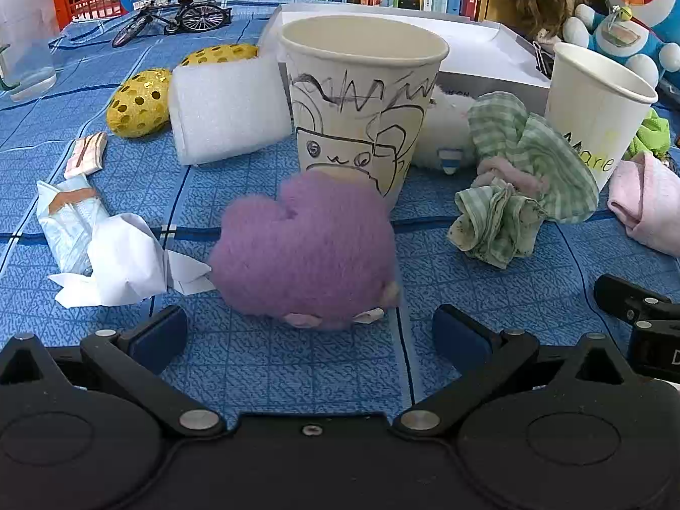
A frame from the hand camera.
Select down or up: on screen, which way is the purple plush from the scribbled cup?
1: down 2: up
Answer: 1: down
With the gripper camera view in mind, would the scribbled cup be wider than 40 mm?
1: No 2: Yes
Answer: 2: Yes
